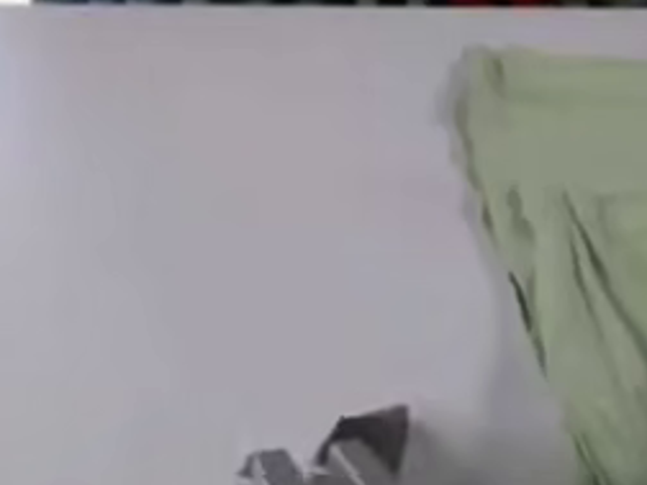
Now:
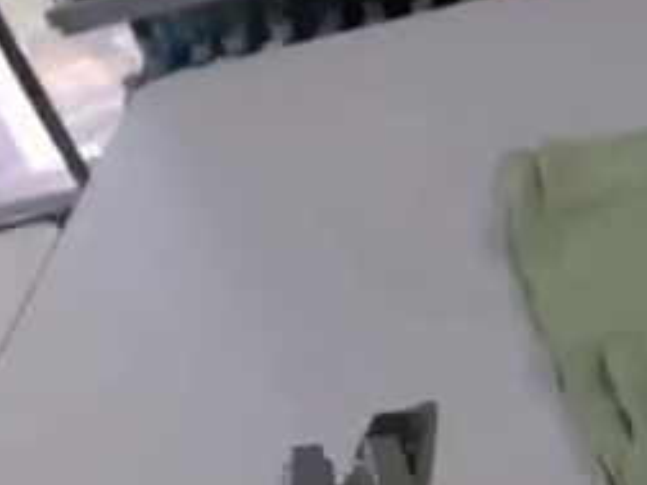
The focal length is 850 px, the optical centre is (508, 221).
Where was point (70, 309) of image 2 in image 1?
out of view
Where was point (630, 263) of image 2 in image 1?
[485, 405]
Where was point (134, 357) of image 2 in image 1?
out of view
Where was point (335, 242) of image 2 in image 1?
[67, 268]
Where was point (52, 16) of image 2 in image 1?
out of view
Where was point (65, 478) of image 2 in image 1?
out of view
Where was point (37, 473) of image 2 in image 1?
out of view
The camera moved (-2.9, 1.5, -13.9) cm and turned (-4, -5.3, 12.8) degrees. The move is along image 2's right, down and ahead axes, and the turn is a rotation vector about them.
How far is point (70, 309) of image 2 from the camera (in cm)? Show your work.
Match in image 1: out of view, so can't triangulate
Estimated depth ~ 44.5 cm
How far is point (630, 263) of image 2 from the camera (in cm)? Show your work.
Match in image 1: (485, 405)
Lens distortion: small
Without the rotation = (485, 405) rotated by (4, 5.3, -12.8) degrees = (597, 337)
Shift in y = 337 - 263 = 74 px
Pixels from centre = 337 - 221 = 116 px
Depth = (focal length * move down - pixels from centre * move ahead) / shift = (850 * 1.5 - 116 * (-13.9)) / 74 = (1275 - (-1612.4)) / 74 = 2887.4 / 74 = 39.0 cm
